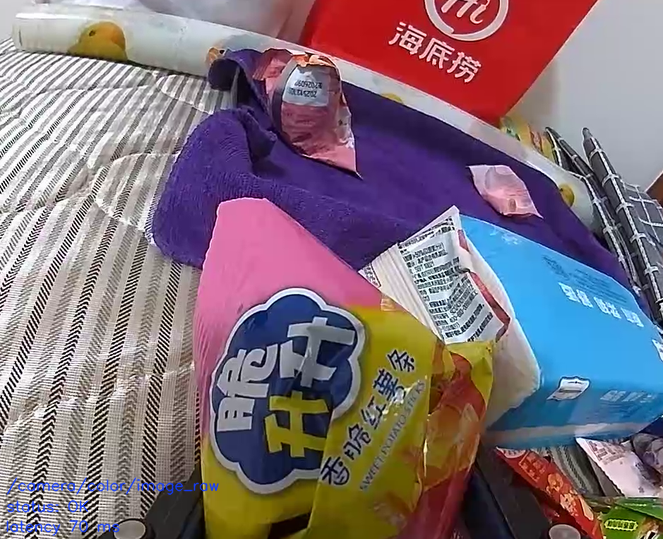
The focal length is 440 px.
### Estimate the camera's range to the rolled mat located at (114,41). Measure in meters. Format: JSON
{"result_m": 0.276}

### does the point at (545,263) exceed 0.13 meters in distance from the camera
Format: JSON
{"result": true}

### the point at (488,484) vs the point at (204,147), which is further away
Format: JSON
{"result": "point at (204,147)"}

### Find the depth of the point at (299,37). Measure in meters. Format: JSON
{"result_m": 0.453}

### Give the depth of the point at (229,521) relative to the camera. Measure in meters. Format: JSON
{"result_m": 0.072}

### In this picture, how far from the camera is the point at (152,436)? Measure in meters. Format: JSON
{"result_m": 0.114}

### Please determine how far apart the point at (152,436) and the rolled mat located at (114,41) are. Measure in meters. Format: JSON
{"result_m": 0.306}

